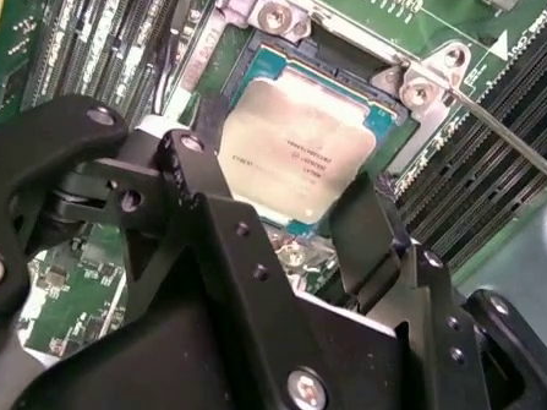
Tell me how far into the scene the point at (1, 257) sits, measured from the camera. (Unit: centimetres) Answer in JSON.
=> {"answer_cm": 6.1}
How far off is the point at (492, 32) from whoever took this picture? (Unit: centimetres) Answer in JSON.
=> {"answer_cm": 13.2}
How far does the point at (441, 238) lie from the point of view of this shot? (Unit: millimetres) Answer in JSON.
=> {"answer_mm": 175}
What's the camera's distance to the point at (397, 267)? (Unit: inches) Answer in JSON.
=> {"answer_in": 4.7}
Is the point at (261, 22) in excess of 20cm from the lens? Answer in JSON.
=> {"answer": false}
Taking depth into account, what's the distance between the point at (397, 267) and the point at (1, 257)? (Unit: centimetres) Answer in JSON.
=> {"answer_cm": 8.7}
